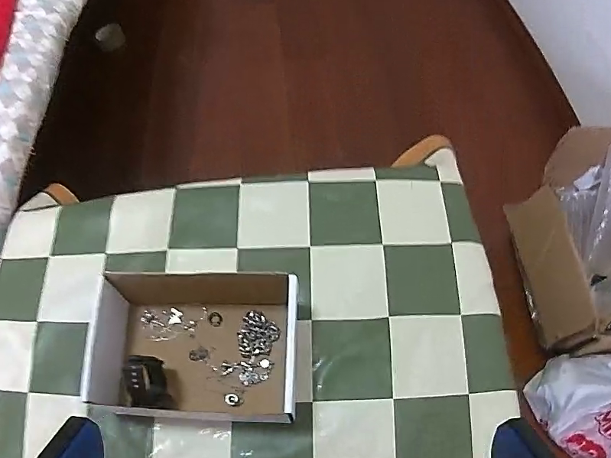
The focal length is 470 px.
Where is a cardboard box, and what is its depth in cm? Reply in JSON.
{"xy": [115, 332], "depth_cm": 43.1}
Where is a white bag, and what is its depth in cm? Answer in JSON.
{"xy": [599, 407], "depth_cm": 67.7}
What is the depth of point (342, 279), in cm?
47.5
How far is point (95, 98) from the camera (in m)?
1.180
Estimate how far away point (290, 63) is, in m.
1.193
